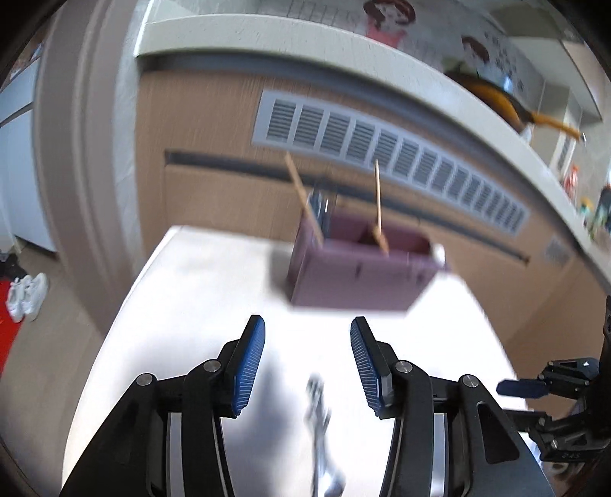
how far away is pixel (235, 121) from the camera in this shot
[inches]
Approximately 10.5 inches.

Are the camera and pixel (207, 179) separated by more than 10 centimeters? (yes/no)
yes

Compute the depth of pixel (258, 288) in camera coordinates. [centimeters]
Around 28.9 centimeters.

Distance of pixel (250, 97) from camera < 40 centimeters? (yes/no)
yes

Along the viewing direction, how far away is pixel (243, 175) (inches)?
It's 12.6 inches away.

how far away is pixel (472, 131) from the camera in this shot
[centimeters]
24.3 centimeters, roughly.

